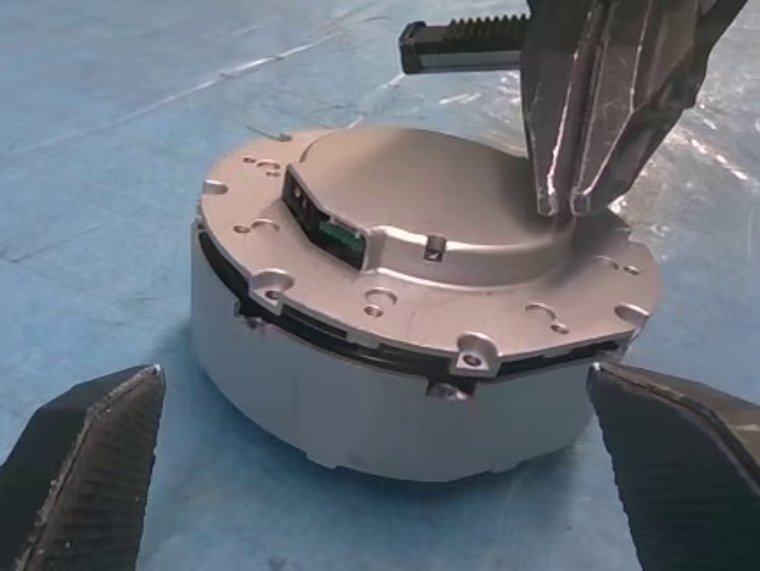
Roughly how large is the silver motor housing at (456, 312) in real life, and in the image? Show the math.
Real size ≈ 8.2 cm
Edges: (193, 267), (628, 342)
Apparent size = √((628 − 193)² + (342 − 267)²) = 441 px
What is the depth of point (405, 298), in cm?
12.2
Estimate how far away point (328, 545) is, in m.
0.128
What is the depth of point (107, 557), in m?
0.080
